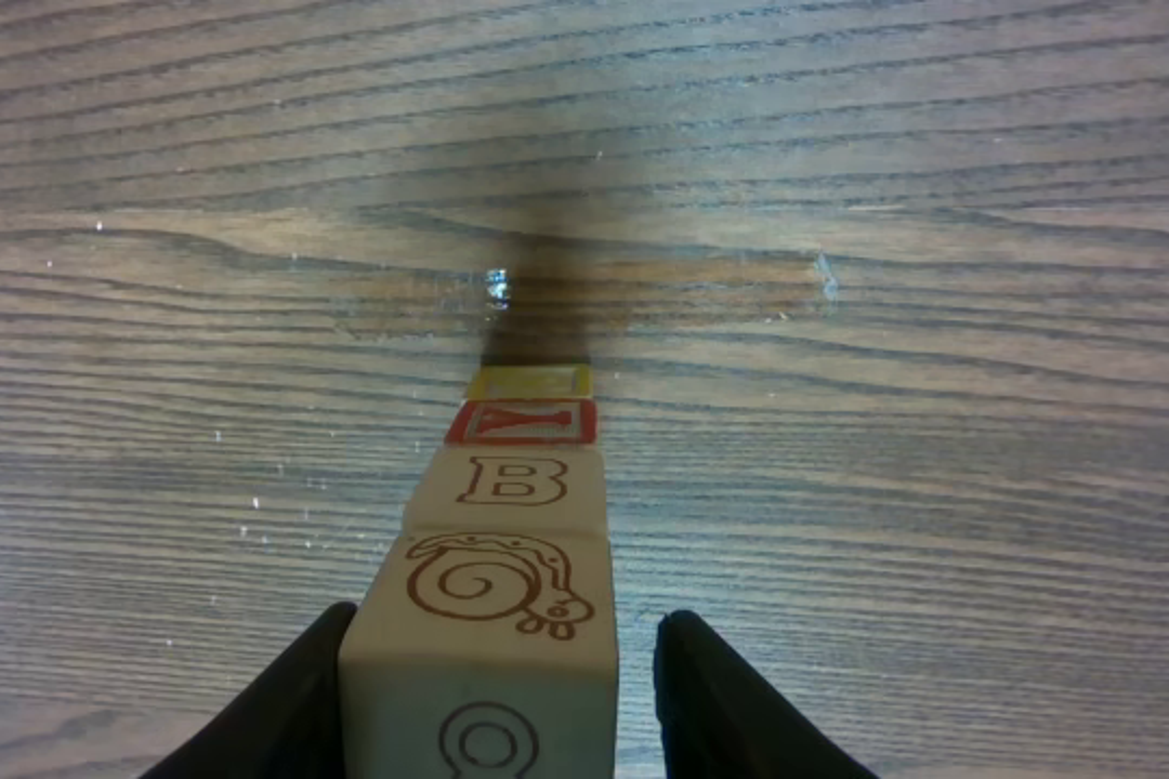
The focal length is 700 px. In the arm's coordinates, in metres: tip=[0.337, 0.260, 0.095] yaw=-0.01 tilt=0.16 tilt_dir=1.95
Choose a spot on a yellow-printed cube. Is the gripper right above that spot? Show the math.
Yellow-printed cube: at (505, 381)
Spot straight below the gripper: (529, 644)
Error right in the image ≈ -0.013 m
Error up in the image ≈ 0.013 m
Image right, in the arm's axes = (cos(yaw), sin(yaw)) = (cos(-0.01), sin(-0.01)) = (1.000, -0.010)
Image up, in the arm's axes = (-sin(yaw), cos(yaw)) = (0.010, 1.000)
Move = error right × image right + error up × image up = -0.013 × (1.000, -0.010) + 0.013 × (0.010, 1.000) = (-0.013, 0.013) m
Target = tip + move = (0.337, 0.260) + (-0.013, 0.013) = (0.324, 0.273) m
Distance to move = √((-0.013)² + 0.013²) = 0.018 m
Lined up (within 0.02 m)? 0.018 < 0.02, so yes
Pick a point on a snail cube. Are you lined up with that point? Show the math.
Snail cube: at (481, 650)
Spot straight below the gripper: (529, 644)
Error right in the image ≈ -0.004 m
Error up in the image ≈ 0.012 m
Image right, in the arm's axes = (cos(yaw), sin(yaw)) = (cos(-0.01), sin(-0.01)) = (1.000, -0.010)
Image up, in the arm's axes = (-sin(yaw), cos(yaw)) = (0.010, 1.000)
Move = error right × image right + error up × image up = -0.004 × (1.000, -0.010) + 0.012 × (0.010, 1.000) = (-0.004, 0.012) m
Target = tip + move = (0.337, 0.260) + (-0.004, 0.012) = (0.333, 0.272) m
Distance to move = √((-0.004)² + 0.012²) = 0.013 m
Lined up (within 0.02 m)? 0.013 < 0.02, so yes
